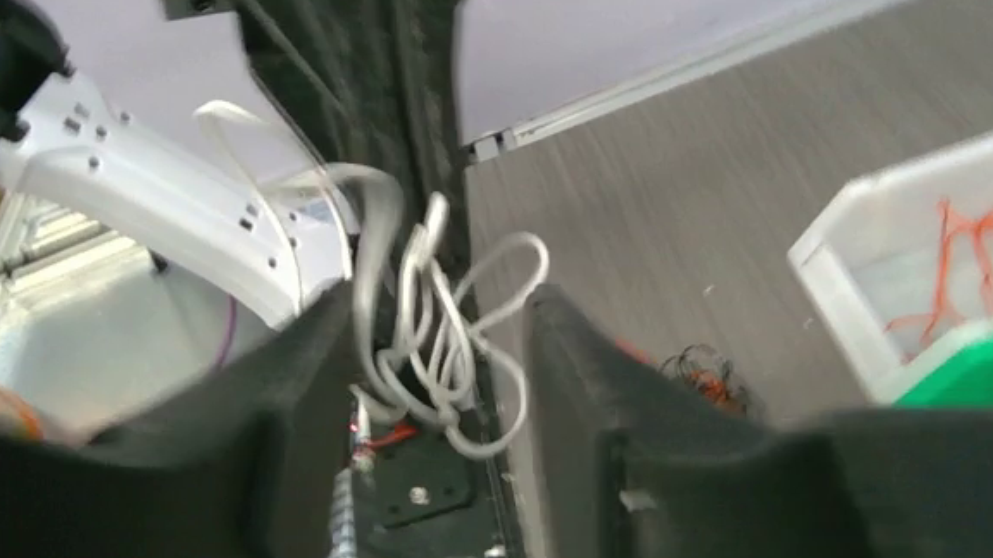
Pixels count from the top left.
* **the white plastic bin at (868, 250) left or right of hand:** right
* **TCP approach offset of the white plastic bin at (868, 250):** 20.9 cm
